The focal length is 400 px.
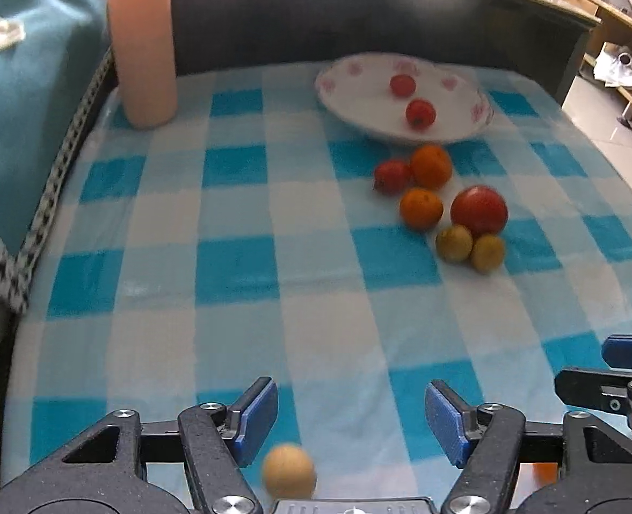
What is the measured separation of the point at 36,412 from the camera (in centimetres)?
18.9

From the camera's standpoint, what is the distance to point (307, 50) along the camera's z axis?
44.6 centimetres

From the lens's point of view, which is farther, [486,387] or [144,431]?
[486,387]

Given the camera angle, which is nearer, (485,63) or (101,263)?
(101,263)

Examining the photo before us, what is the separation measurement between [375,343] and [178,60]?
0.403 m

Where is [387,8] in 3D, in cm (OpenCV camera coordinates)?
(7.6, -29.7, 40.6)

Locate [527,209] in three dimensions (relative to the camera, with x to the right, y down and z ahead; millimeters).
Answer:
(185, -45, 318)

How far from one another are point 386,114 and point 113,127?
0.935ft

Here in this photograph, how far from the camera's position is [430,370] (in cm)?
22.6

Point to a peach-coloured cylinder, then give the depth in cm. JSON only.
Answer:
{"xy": [142, 34], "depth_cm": 29.5}

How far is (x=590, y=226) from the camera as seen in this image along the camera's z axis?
310 mm

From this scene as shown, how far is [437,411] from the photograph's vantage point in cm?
11.4

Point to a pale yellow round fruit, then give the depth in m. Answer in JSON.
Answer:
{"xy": [288, 476], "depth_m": 0.167}

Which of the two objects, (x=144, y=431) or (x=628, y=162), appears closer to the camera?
(x=144, y=431)

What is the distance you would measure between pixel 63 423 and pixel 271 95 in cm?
36.9

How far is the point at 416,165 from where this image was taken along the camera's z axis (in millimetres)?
314

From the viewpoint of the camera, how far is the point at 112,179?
321 mm

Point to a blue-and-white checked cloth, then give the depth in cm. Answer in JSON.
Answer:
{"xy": [248, 265], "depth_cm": 26.9}

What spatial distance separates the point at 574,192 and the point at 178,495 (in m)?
0.416

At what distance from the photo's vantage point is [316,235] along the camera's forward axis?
290mm
